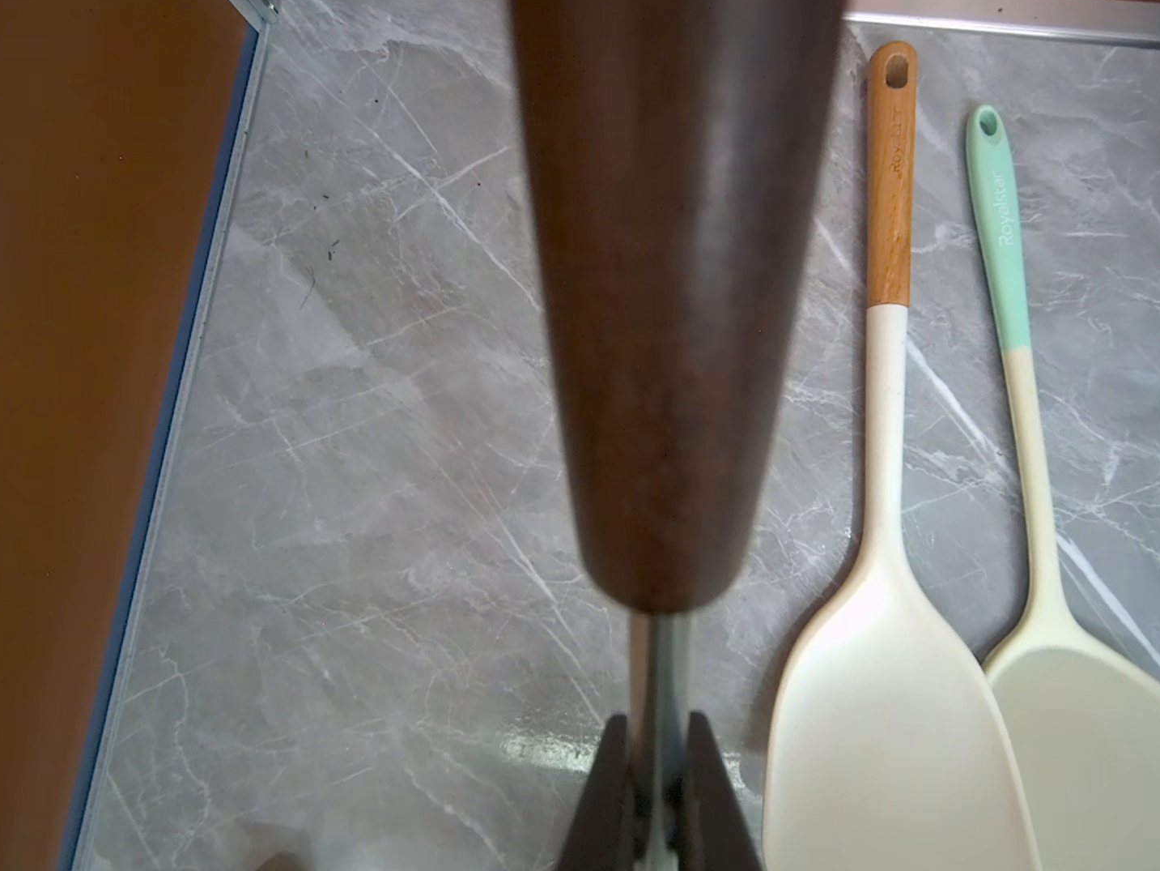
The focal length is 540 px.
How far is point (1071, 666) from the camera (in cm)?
23.0
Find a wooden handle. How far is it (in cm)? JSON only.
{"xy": [895, 63], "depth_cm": 25.8}
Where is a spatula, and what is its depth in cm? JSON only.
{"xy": [1159, 853], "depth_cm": 20.2}
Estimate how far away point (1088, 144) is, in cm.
26.6
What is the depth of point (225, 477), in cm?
25.4
